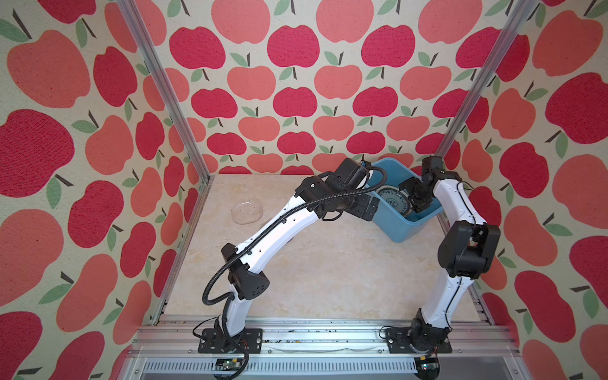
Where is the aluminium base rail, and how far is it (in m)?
(357, 347), 0.746 m
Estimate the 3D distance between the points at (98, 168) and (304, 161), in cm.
81.1
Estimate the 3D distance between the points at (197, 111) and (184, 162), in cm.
24.4
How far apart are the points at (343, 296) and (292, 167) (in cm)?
68.0
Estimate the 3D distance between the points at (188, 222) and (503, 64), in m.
1.408
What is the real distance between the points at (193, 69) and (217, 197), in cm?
56.7
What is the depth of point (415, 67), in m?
0.872
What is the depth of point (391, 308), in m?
0.821
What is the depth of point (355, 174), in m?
0.523
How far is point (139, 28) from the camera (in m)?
0.739
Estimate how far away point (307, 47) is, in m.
0.827
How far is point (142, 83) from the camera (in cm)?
79.6
